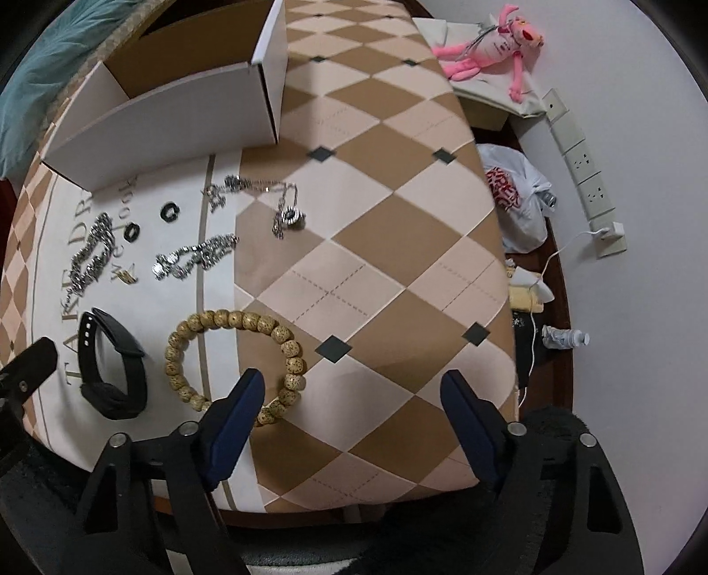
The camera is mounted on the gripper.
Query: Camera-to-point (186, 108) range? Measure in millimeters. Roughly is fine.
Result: 100 mm
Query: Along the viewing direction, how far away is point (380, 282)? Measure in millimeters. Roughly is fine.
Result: 149 mm
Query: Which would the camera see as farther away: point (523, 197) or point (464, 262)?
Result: Point (523, 197)
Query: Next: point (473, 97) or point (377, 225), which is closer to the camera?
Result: Point (377, 225)
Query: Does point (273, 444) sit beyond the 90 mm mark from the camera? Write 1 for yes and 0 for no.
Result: 1
